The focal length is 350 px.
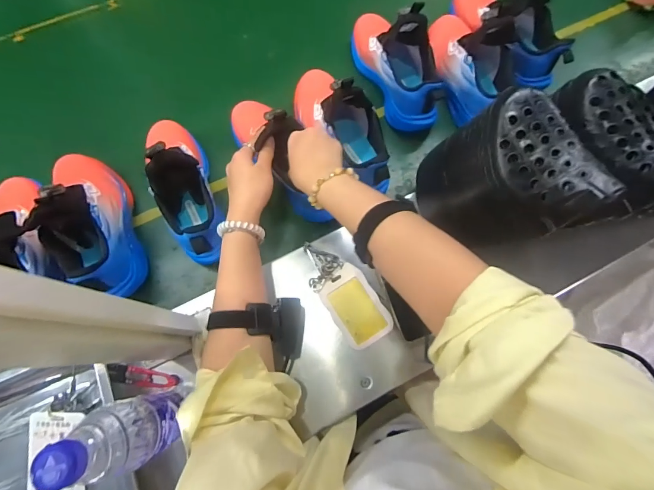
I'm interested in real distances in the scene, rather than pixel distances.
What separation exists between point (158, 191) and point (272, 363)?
10.69 inches

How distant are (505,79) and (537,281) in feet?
1.12

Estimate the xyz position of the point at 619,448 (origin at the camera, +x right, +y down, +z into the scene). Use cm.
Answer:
(14.6, 10.1, 17.0)

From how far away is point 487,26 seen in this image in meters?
0.52

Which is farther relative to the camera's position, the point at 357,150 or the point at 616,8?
the point at 616,8

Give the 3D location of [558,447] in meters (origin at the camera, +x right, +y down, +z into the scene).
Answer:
(0.130, 0.114, 0.193)

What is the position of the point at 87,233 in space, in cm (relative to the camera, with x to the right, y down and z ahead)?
(-35.0, -1.6, 51.6)

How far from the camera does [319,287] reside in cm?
49.4

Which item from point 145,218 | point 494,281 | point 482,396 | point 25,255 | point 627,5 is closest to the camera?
point 482,396

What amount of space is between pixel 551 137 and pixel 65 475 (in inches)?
19.08

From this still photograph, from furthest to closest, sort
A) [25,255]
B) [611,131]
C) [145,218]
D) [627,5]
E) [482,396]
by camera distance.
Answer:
[627,5]
[145,218]
[25,255]
[611,131]
[482,396]

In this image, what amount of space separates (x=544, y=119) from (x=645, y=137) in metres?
0.09

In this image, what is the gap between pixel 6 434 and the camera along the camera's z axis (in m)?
0.45

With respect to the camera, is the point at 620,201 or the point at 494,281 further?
the point at 620,201

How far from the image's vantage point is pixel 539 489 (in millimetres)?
202

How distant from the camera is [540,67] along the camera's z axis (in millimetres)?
577

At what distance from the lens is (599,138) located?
1.126 ft

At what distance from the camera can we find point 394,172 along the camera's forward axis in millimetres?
597

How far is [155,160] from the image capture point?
445 millimetres

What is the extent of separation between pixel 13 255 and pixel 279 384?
14.69 inches

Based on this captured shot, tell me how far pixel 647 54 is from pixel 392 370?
2.621ft

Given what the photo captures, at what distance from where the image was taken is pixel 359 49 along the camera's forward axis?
62.3cm
